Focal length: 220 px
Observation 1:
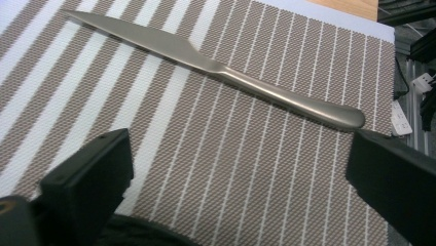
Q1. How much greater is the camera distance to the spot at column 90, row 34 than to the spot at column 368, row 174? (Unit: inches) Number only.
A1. 3.3

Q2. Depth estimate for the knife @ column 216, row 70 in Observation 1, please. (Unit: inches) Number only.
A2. 6.2

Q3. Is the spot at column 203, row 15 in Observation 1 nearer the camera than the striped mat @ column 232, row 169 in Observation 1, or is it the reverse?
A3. striped mat @ column 232, row 169 in Observation 1

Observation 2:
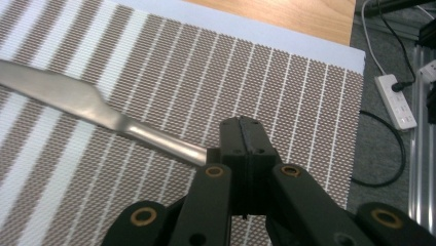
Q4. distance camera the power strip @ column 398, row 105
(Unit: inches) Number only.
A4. 32.6

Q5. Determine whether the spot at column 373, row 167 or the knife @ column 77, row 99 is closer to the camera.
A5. knife @ column 77, row 99

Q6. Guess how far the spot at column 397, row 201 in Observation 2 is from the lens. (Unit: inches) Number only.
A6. 29.9

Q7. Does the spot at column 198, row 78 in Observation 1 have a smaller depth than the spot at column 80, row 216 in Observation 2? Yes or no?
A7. No.

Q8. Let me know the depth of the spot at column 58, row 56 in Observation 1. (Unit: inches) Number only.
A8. 6.2

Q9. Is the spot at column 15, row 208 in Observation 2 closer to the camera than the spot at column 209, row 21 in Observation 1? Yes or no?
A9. Yes.

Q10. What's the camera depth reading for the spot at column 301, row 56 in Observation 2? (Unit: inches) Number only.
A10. 6.0

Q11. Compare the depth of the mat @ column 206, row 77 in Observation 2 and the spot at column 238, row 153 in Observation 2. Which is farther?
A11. mat @ column 206, row 77 in Observation 2

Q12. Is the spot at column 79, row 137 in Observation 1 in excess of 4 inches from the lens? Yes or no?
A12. Yes.

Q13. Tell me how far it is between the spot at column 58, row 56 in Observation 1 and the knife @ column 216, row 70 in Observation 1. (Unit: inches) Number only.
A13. 4.4

